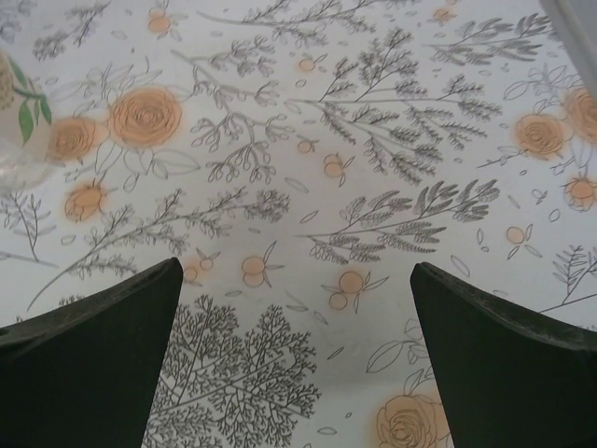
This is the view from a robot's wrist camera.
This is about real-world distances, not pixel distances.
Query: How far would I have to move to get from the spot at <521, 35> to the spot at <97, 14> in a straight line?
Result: Around 10.5 in.
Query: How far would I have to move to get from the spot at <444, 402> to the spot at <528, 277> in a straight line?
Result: Around 3.8 in.
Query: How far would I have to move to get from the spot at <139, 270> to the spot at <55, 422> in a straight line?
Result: Around 4.2 in.
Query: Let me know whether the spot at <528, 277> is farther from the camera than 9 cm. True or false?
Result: true
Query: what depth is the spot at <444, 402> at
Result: Estimated at 4.6 in.
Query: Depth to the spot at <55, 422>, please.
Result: Depth: 2.9 in.
